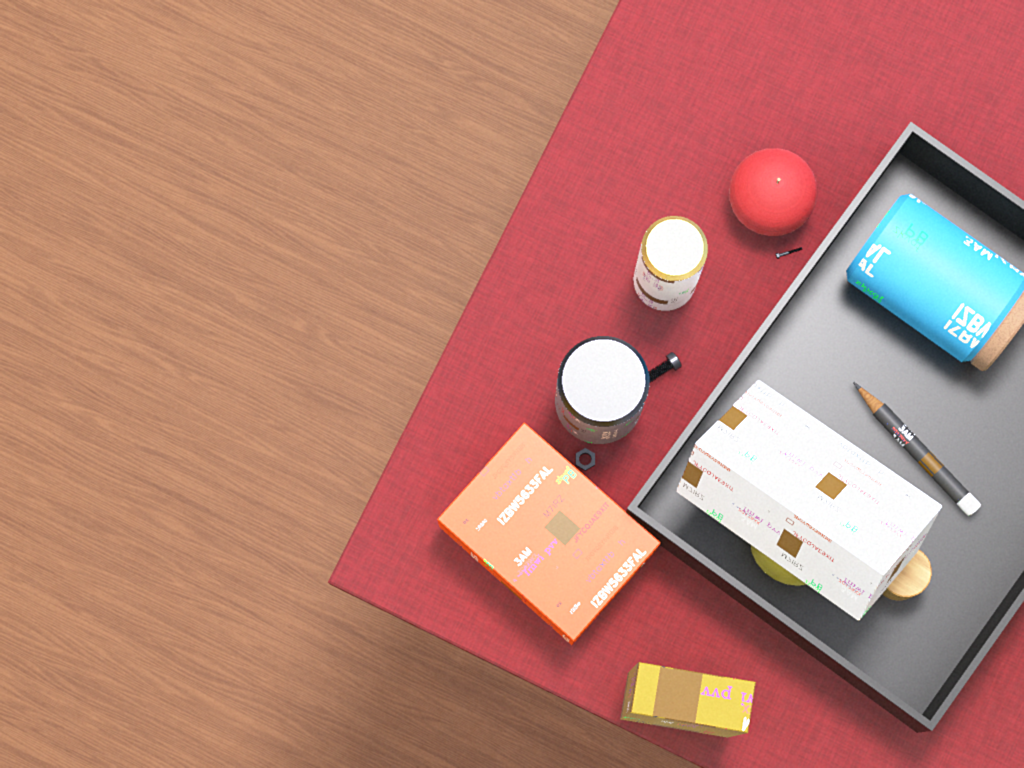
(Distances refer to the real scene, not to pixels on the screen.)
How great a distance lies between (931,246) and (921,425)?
6.33 inches

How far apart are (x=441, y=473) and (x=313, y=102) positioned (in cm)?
90.9

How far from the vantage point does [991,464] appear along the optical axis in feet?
6.815

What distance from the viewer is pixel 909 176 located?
211.7 centimetres

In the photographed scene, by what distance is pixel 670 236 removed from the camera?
1974 millimetres

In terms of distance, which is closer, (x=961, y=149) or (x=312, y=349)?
(x=961, y=149)

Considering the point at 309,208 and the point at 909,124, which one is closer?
the point at 909,124

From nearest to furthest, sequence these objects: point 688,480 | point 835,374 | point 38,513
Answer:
point 688,480 → point 835,374 → point 38,513

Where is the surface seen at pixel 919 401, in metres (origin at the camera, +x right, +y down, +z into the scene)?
(0.343, 0.015, 2.086)

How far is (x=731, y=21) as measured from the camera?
7.028 feet

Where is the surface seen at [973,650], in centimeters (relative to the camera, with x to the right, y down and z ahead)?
(37.6, 21.7, 201.6)

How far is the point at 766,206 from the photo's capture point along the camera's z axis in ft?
6.729

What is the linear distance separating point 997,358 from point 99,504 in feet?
3.736

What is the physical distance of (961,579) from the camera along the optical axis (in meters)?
2.062

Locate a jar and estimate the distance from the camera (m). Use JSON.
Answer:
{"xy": [941, 282], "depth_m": 2.013}

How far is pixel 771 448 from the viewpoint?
1944 mm

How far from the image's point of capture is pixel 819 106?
2.130m

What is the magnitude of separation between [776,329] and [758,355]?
0.089 ft
